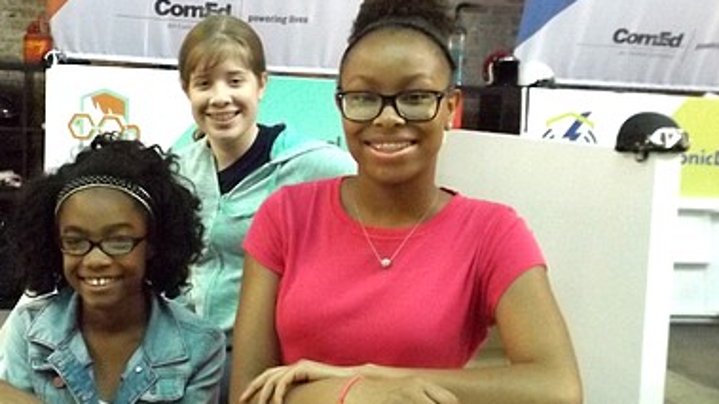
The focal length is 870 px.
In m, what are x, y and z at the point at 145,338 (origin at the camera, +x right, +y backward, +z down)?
(-0.39, -1.57, 0.25)

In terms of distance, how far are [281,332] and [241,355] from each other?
0.25 feet

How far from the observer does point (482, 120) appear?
5593mm

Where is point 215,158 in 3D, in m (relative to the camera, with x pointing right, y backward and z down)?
(-0.37, -2.23, -0.11)

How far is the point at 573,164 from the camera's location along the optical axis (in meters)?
3.68

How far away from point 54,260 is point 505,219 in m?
0.89

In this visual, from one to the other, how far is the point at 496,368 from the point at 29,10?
505cm

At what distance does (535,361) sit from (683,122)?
4770 mm

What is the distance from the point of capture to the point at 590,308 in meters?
3.58

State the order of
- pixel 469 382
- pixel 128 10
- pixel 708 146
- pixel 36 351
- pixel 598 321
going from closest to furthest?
pixel 469 382 < pixel 36 351 < pixel 598 321 < pixel 128 10 < pixel 708 146

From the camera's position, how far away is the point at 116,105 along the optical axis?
474 cm

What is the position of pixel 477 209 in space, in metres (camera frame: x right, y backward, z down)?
(0.18, -1.39, 0.01)

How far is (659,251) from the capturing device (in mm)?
3255

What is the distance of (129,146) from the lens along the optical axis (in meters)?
1.76

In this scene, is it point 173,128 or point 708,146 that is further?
point 708,146

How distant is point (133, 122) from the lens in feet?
15.6

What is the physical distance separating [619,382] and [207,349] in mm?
2223

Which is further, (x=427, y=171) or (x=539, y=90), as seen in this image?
(x=539, y=90)

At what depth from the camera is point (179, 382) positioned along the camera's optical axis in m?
1.54

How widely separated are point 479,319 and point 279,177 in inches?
34.6

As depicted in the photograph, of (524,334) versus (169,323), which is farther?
(169,323)

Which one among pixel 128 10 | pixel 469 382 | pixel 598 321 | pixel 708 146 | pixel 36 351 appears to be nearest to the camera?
pixel 469 382

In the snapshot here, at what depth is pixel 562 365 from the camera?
1.21 m
